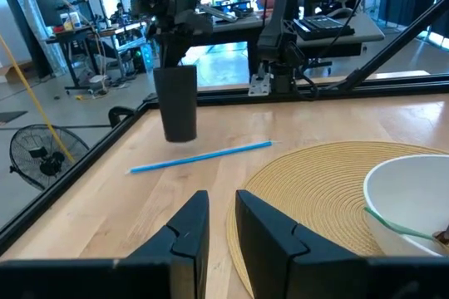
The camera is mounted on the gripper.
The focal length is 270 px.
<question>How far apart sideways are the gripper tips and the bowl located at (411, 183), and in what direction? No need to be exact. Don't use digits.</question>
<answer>Right twenty-two centimetres</answer>
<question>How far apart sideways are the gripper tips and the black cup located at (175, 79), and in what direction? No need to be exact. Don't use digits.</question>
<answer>Left four centimetres</answer>
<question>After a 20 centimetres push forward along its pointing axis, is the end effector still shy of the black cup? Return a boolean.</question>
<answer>True</answer>
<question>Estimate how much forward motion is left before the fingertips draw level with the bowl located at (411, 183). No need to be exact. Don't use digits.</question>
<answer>Sixteen centimetres</answer>
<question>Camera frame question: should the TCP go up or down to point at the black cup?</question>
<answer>Up</answer>
